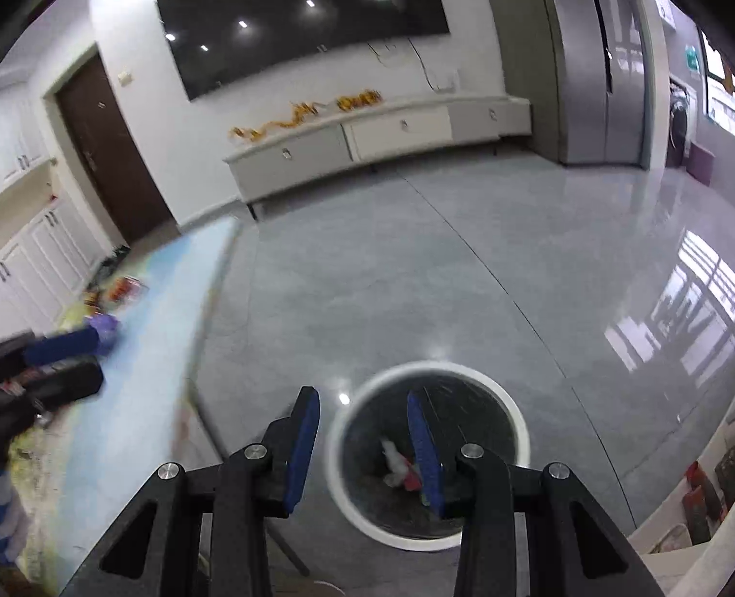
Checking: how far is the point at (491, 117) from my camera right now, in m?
1.43m
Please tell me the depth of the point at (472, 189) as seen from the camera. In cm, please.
132cm
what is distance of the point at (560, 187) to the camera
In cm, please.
123cm
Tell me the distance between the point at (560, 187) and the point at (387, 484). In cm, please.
155cm
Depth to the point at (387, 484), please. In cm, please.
43cm
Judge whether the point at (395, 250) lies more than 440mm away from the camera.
yes
